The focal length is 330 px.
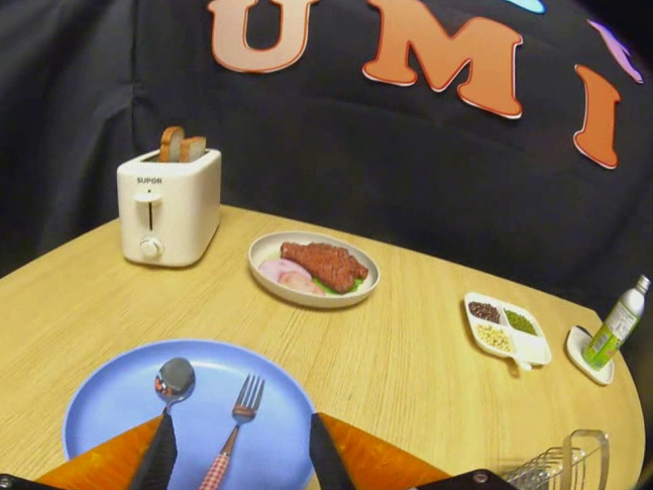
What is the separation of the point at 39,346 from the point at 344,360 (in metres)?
0.344

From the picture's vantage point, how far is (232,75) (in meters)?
0.707

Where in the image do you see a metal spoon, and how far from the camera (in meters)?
(175, 379), 0.238 meters

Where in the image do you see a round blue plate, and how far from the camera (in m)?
(114, 408), 0.197 m

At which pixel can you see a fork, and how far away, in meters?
(224, 451), 0.190 meters

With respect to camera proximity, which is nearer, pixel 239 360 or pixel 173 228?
pixel 239 360

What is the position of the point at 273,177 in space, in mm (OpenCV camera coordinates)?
(-125, -193, 796)

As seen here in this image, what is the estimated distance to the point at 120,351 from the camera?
10.86 inches

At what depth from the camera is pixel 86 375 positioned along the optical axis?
231 mm

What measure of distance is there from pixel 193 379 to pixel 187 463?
0.303ft

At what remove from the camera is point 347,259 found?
0.531 m

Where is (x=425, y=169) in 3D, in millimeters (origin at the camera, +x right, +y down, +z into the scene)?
(222, -191, 690)

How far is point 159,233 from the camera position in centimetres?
41.9

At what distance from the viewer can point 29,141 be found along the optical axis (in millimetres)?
559

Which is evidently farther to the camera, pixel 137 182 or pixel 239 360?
pixel 137 182

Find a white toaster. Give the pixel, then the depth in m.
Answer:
[167, 205], 0.405 m

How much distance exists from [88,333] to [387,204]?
0.646m

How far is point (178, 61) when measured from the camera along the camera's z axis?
2.337 feet

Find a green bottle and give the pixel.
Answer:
(614, 326)

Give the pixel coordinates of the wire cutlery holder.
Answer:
(566, 471)

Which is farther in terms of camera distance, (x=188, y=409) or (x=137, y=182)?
(x=137, y=182)

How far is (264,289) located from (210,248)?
0.520 ft

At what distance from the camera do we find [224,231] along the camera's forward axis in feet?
2.019
